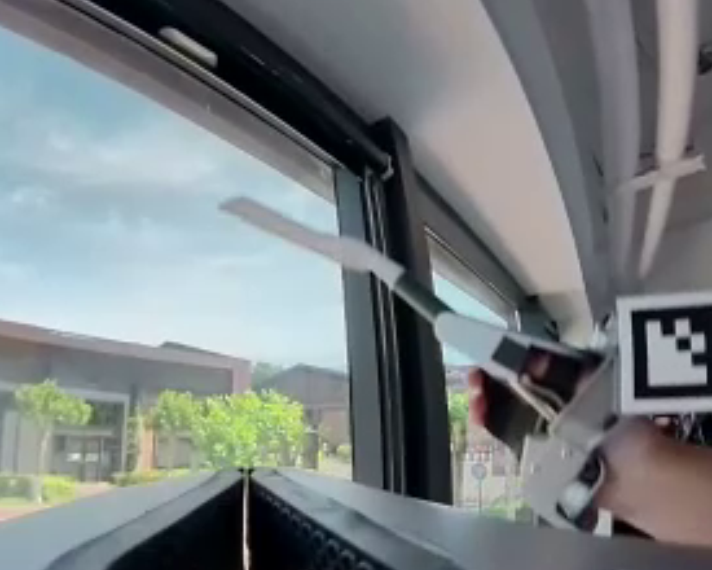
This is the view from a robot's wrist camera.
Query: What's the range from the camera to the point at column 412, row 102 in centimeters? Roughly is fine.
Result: 74
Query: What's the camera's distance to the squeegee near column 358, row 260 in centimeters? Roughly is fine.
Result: 35
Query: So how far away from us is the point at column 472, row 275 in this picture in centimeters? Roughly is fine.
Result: 146
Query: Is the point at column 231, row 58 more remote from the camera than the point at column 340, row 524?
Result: yes
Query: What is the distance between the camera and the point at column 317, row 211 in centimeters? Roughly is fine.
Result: 68
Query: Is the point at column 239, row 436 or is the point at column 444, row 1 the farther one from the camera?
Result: point at column 444, row 1
